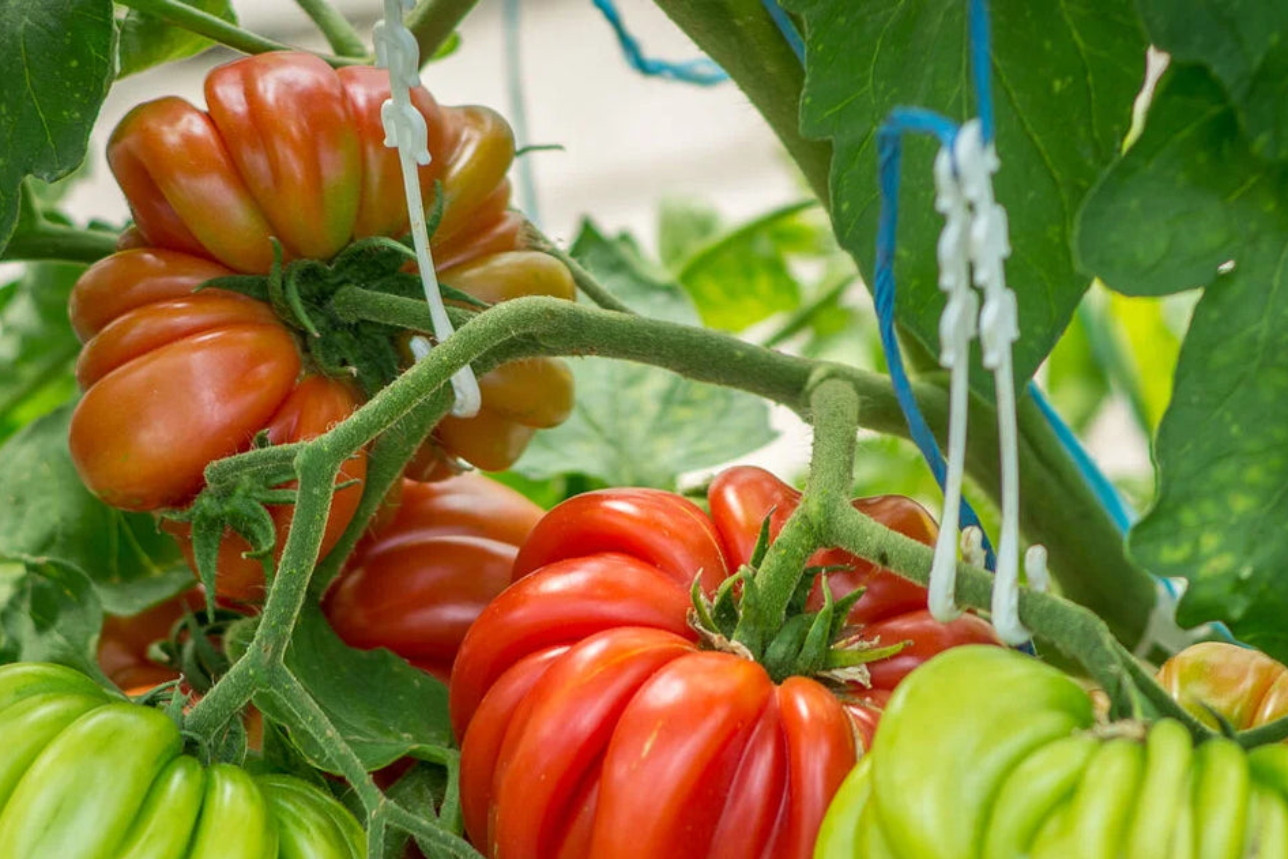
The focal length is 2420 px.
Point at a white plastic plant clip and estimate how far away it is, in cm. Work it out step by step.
Location: (994, 357)
Endpoints: (974, 120), (1017, 640)
Apparent size = sqrt((1017 - 974)**2 + (640 - 120)**2) = 522 px
Real size ~ 9.0 cm
Depth = focal length * real size / apparent size = 2420 * 9.0 / 522 = 41.7 cm
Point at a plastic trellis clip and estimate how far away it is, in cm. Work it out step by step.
Location: (998, 341)
Endpoints: (967, 124), (1009, 644)
Apparent size = sqrt((1009 - 967)**2 + (644 - 124)**2) = 522 px
Real size ~ 9.0 cm
Depth = focal length * real size / apparent size = 2420 * 9.0 / 522 = 41.7 cm
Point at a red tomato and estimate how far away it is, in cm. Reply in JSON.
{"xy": [663, 748], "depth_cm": 47.7}
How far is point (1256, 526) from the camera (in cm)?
44.8
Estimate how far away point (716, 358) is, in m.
0.554
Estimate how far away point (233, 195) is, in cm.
56.4
